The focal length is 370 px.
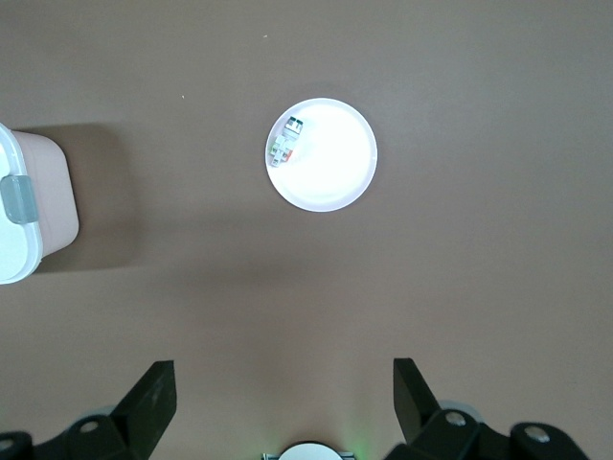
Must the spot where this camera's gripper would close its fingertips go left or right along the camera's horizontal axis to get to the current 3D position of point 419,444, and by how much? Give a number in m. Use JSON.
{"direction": "right", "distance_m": 0.039}

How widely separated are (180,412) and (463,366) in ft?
1.833

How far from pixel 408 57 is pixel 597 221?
16.89 inches

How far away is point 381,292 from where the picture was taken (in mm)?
671

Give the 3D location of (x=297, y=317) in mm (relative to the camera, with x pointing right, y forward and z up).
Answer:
(-21, 686, -159)

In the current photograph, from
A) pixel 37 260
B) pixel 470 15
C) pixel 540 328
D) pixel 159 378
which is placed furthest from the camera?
pixel 540 328

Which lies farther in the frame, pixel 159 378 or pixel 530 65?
pixel 530 65

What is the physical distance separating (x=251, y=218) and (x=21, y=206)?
0.329 meters

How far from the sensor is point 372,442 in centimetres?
73.2

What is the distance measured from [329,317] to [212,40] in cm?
51.5

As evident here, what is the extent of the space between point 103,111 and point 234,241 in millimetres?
313

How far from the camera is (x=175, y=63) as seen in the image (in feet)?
1.994

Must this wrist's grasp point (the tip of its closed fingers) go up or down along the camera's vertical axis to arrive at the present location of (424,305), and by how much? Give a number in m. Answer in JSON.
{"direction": "down", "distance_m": 0.074}

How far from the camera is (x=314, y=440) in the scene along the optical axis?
736 mm

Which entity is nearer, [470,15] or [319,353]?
[470,15]

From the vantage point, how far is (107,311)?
0.699 meters

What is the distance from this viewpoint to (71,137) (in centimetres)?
63.7

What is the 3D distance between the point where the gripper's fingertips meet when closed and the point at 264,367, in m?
0.585

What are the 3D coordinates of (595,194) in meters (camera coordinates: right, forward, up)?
(0.486, 0.622, 0.064)

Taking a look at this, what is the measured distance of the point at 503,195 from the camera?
0.629 metres

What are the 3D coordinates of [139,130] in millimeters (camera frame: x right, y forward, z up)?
(-290, 631, 172)

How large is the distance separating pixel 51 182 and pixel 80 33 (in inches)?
9.93

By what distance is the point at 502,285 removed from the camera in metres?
0.660

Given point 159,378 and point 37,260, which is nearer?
point 159,378

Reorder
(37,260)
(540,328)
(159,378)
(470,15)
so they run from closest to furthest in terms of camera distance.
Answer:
(159,378)
(37,260)
(470,15)
(540,328)

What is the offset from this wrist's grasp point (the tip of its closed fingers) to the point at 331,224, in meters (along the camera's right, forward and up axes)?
(0.051, 0.486, 0.072)

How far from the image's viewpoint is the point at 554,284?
65.6cm
